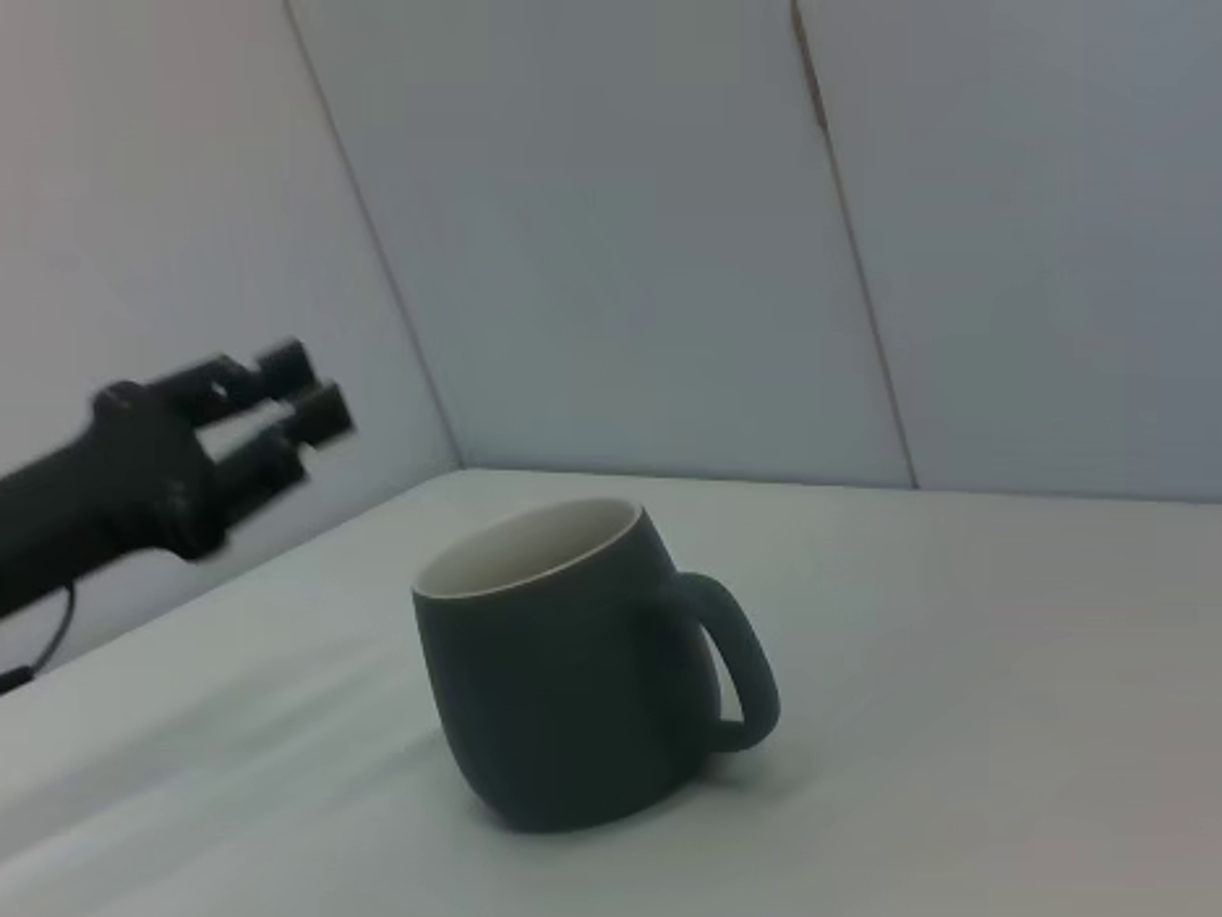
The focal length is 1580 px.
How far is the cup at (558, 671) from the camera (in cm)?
54.8
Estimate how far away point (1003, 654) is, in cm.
54.1
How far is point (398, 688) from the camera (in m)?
0.699
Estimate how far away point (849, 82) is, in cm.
63.3
